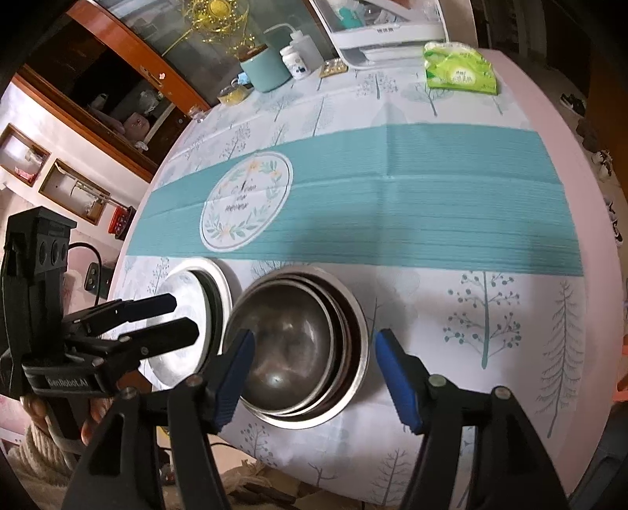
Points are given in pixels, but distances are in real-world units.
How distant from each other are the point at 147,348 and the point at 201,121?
891 millimetres

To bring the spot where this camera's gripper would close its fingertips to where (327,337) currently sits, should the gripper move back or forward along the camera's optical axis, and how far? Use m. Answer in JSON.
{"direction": "forward", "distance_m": 0.040}

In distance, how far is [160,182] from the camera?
628 millimetres

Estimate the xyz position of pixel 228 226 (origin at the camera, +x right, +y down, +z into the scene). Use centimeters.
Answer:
(-14.3, -7.1, 37.1)

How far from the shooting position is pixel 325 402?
0.530ft

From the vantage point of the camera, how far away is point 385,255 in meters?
0.246

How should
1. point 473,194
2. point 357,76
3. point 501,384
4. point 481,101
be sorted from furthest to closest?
point 357,76, point 481,101, point 473,194, point 501,384

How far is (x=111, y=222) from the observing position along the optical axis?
45.90 inches

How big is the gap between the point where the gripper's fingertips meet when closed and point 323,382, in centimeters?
5.3

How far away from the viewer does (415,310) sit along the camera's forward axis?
213 millimetres

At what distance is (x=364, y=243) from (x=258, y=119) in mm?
439

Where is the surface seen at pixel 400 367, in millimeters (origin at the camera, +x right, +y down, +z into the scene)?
(34, 39, 87)

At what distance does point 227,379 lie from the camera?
3.14 inches

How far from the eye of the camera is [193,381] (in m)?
0.073

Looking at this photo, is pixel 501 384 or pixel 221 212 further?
pixel 221 212

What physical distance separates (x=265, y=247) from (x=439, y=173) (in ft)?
0.811

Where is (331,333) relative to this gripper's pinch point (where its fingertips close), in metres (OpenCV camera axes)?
(0.010, 0.009, 0.040)

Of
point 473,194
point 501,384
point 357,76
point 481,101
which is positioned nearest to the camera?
point 501,384

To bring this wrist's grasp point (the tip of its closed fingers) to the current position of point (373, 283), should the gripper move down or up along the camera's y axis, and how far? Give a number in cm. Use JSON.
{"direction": "up", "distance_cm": 2.2}

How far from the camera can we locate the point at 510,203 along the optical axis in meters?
0.196

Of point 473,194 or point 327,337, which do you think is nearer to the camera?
point 327,337

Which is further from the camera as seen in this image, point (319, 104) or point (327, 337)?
point (319, 104)

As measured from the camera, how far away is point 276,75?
488 mm

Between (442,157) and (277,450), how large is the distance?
40.8 cm

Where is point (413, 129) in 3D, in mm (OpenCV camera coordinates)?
(144, -205, 285)

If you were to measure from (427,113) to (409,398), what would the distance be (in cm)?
38.7

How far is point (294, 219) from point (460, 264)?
0.213m
